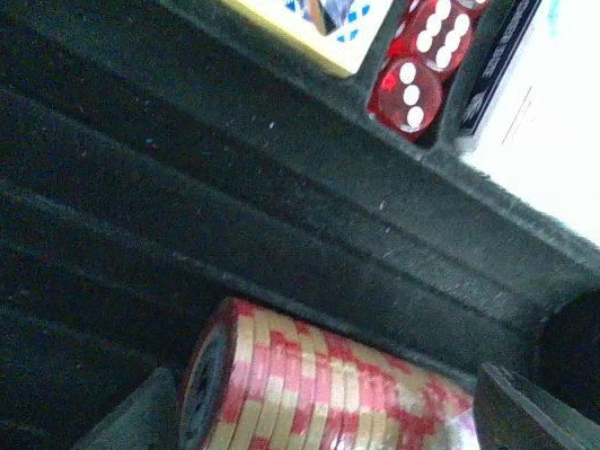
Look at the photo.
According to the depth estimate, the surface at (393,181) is 10.8 centimetres from the camera.
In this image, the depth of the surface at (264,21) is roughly 8.4 centimetres.
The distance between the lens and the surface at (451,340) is 12.6 centimetres.
